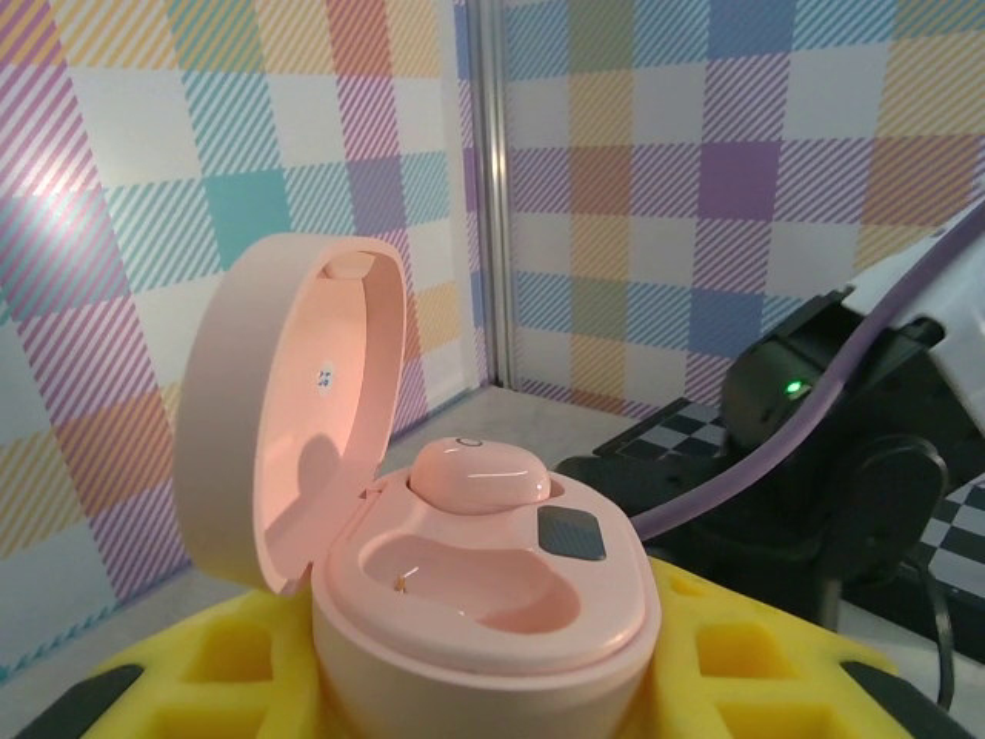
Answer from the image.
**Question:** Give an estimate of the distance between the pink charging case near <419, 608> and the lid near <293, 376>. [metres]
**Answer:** 0.037 metres.

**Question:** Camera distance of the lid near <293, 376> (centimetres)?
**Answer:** 8.1 centimetres.

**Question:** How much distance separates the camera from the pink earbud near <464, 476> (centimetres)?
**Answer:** 8.5 centimetres.

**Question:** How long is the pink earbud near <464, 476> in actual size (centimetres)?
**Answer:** 2.1 centimetres.

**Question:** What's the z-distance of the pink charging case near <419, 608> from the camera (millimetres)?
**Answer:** 59 millimetres.

